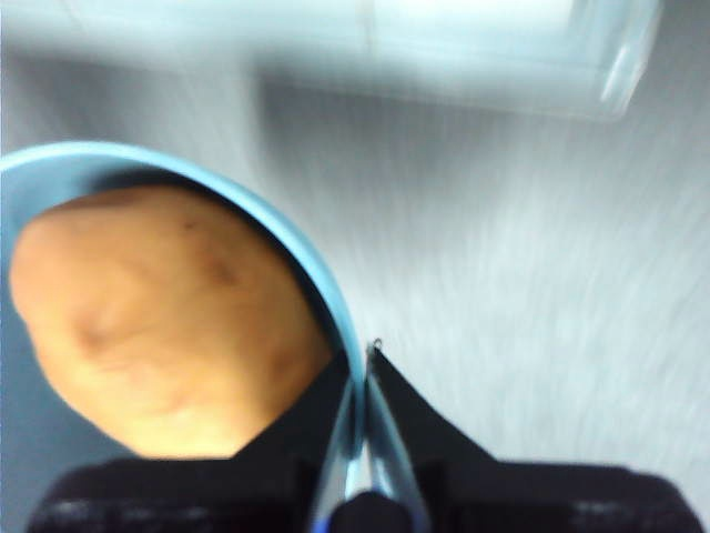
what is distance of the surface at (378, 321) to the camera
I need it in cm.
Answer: 25 cm.
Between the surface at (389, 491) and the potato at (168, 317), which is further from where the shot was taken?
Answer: The potato at (168, 317).
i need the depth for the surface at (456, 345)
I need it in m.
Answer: 0.24 m.
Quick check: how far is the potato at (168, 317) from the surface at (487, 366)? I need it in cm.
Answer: 17 cm.
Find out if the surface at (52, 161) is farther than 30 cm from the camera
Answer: Nope.
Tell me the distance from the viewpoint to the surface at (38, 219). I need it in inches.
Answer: 5 in.
